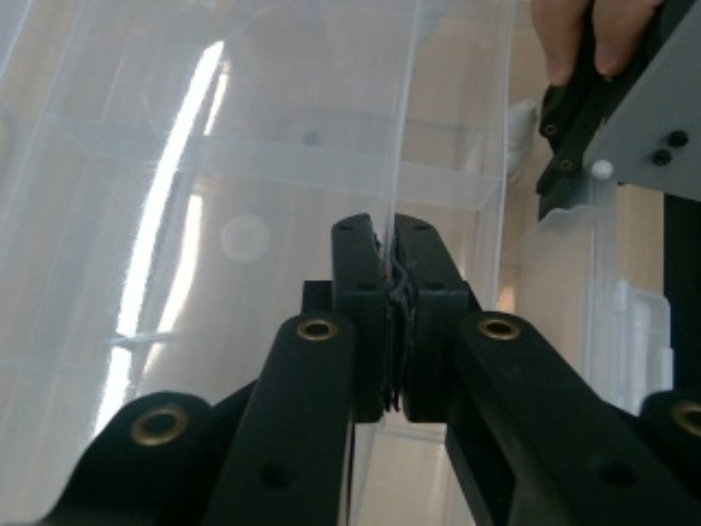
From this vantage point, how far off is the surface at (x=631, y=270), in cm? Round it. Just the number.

30

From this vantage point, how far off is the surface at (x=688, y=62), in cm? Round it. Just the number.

12

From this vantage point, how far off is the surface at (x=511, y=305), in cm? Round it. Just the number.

29

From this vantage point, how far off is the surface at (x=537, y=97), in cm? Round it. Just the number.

33

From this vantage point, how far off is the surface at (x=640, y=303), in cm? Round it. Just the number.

23

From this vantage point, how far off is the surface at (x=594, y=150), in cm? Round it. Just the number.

14

